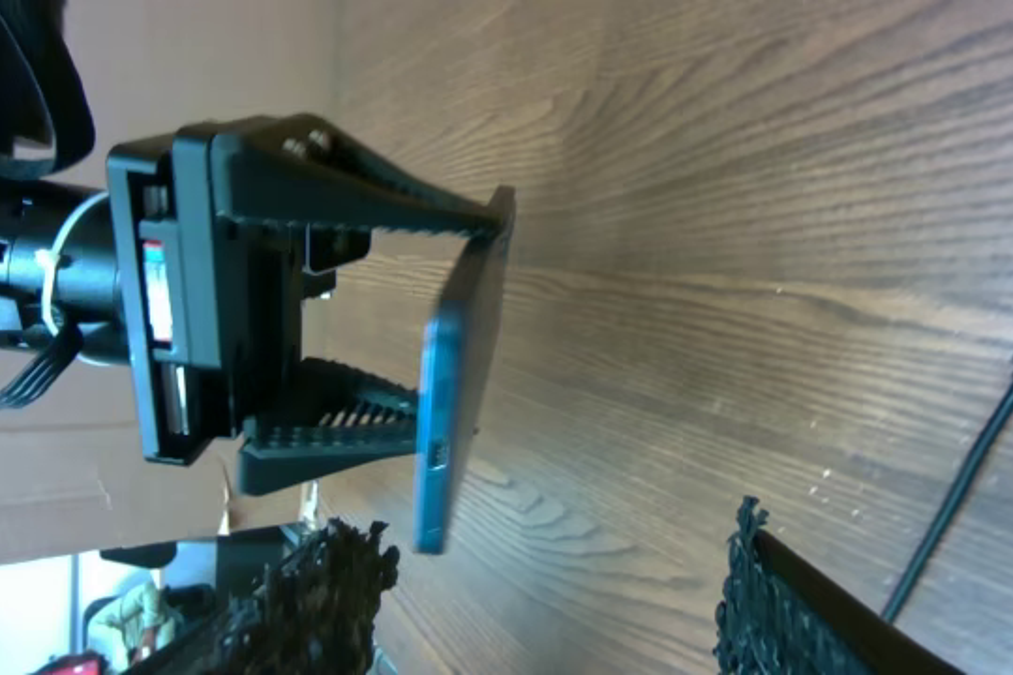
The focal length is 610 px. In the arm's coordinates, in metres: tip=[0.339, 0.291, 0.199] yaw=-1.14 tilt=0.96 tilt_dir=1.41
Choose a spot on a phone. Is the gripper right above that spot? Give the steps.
Phone: at (458, 375)
Where the gripper would land: (977, 444)
Offset right in the image ≈ -0.055 m
Offset up in the image ≈ 0.027 m
Image right, in the arm's axes = (cos(yaw), sin(yaw)) = (cos(-1.14), sin(-1.14)) = (0.418, -0.909)
Image up, in the arm's axes = (-sin(yaw), cos(yaw)) = (0.909, 0.418)
Move = offset right × image right + offset up × image up = -0.055 × (0.418, -0.909) + 0.027 × (0.909, 0.418) = (0.002, 0.061) m
Target = tip + move = (0.339, 0.291) + (0.002, 0.061) = (0.341, 0.352) m
Distance to move = √(0.002² + 0.061²) = 0.061 m
Lined up (within 0.02 m)? 0.061 ≥ 0.02, so no
